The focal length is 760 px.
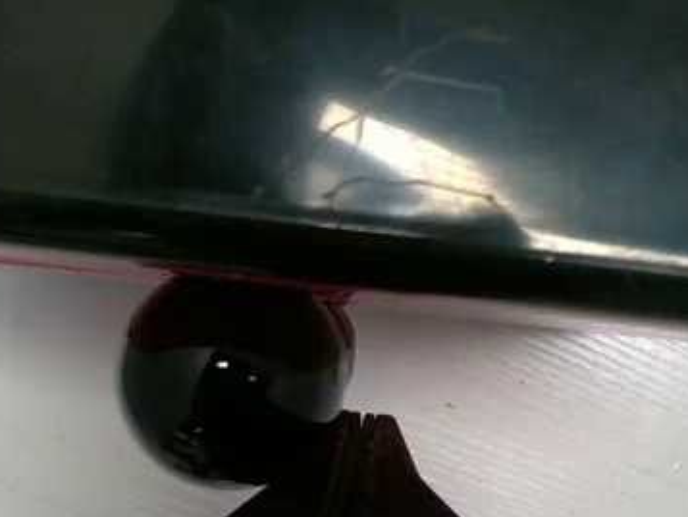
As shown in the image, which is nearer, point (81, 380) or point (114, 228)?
point (114, 228)

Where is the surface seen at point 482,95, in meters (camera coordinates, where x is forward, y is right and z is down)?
(0.072, 0.013, -0.015)

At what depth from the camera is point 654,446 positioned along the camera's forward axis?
0.818ft

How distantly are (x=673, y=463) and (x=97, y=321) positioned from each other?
20.2 cm

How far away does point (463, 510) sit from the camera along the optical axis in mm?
249

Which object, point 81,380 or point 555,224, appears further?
point 81,380

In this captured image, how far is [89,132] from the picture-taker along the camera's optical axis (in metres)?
0.07

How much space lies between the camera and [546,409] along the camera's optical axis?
251mm

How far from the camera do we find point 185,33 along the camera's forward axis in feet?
0.24

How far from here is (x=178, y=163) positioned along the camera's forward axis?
0.07 m

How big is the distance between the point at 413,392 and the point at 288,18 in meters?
0.19

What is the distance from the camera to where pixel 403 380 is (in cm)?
25.3

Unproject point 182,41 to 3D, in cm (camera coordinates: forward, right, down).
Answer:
(7.3, -1.5, -2.0)

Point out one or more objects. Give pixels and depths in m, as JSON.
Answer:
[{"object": "black knob", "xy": [236, 380], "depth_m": 0.110}]

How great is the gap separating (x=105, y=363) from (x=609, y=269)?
21.5cm

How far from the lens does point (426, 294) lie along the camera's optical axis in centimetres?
7.4

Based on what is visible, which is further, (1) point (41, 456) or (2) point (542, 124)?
(1) point (41, 456)
